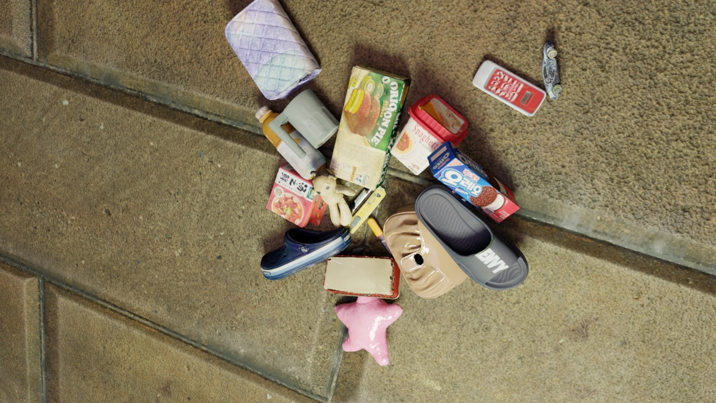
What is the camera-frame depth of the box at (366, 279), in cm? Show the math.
Edges: (324, 274), (400, 278)
Physical size across the view ≈ 17.0 cm
Size in pixels = √((400 − 324)² + (278 − 274)²) = 76 px
Focal length ≈ 510 px
Distance = focal length × physical size ÷ size in pixels = 510 × 17.0 ÷ 76 = 114.1 cm
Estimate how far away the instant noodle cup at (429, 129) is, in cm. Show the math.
Edges: (451, 106), (401, 162)
Physical size across the view ≈ 15.0 cm
Size in pixels = √((451 − 401)² + (162 − 106)²) = 75 px
Distance = focal length × physical size ÷ size in pixels = 510 × 15.0 ÷ 75 = 102.0 cm
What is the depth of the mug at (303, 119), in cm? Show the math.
Edges: (286, 144), (325, 105)
Physical size across the view ≈ 11.8 cm
Size in pixels = √((325 − 286)² + (144 − 105)²) = 55 px
Distance = focal length × physical size ÷ size in pixels = 510 × 11.8 ÷ 55 = 109.4 cm
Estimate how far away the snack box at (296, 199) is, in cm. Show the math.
Edges: (273, 184), (324, 212)
Physical size across the view ≈ 13.5 cm
Size in pixels = √((324 − 273)² + (212 − 184)²) = 58 px
Distance = focal length × physical size ÷ size in pixels = 510 × 13.5 ÷ 58 = 118.7 cm
